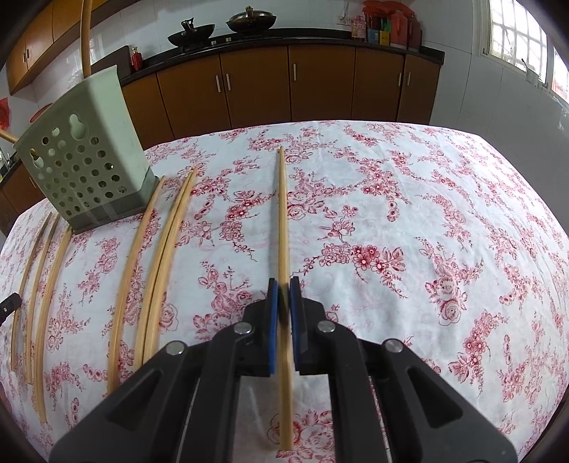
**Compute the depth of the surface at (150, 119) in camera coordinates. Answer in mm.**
I'd estimate 1028 millimeters.

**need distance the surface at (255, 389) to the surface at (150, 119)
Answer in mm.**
Approximately 1456 millimeters.

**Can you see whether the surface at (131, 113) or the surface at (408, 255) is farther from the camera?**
The surface at (131, 113) is further away.

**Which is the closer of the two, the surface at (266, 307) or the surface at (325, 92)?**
The surface at (266, 307), I think.

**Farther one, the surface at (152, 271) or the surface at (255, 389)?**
It's the surface at (152, 271).

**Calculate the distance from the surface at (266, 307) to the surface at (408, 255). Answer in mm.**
Looks like 112 millimeters.

